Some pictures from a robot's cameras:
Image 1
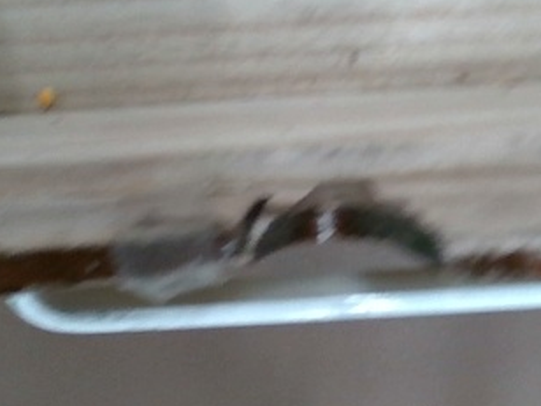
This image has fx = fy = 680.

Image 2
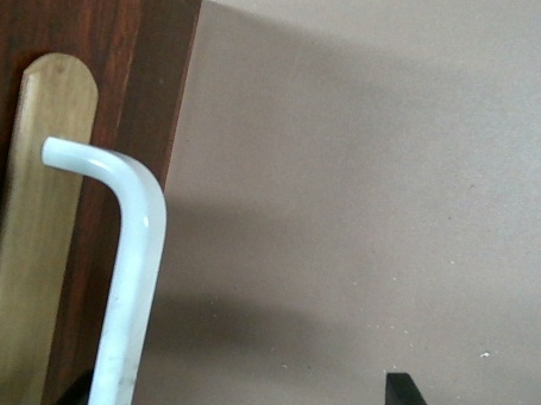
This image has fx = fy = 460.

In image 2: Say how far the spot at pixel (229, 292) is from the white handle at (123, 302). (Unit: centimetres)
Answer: 16.0 cm
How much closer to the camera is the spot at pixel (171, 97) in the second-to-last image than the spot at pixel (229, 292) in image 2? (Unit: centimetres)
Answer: 7.4 cm
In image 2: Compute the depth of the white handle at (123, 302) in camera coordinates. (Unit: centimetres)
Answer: 11.6 cm
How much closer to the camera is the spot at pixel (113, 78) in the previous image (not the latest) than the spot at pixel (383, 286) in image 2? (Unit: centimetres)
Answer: 6.1 cm
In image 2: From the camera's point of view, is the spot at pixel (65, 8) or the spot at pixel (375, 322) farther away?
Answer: the spot at pixel (375, 322)
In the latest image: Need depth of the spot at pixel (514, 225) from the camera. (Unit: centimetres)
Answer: 24.3 cm
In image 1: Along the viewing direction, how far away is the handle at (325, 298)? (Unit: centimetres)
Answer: 20.2 cm
